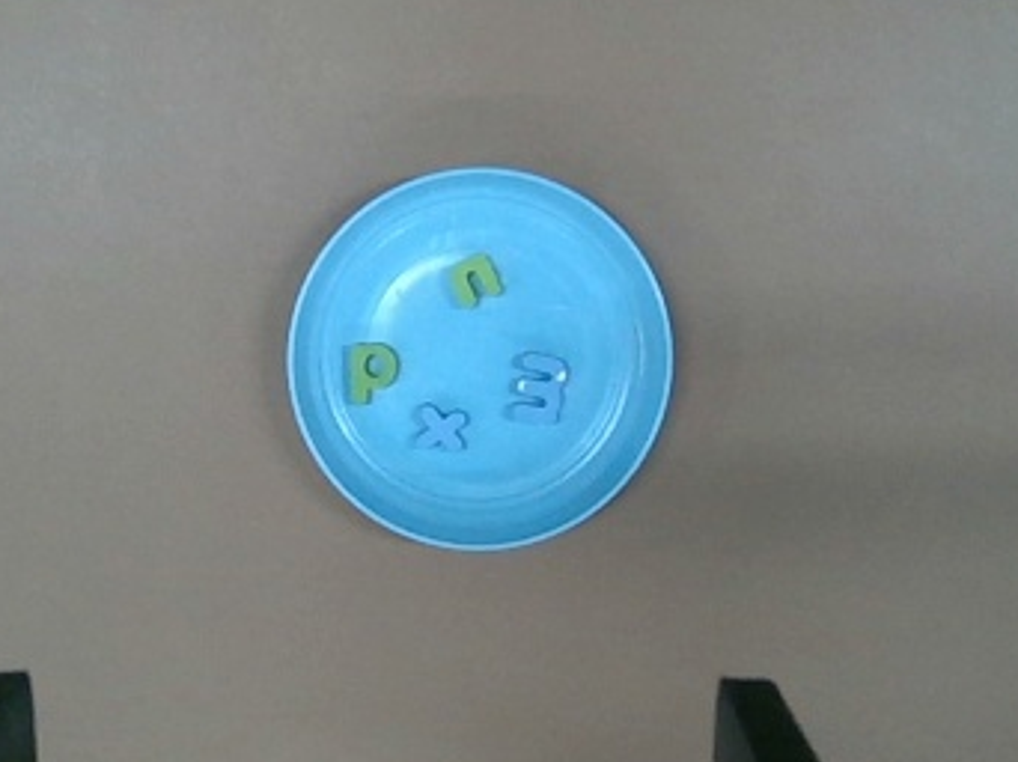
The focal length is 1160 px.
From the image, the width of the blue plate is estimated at 201 millimetres.
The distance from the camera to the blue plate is 613 millimetres.
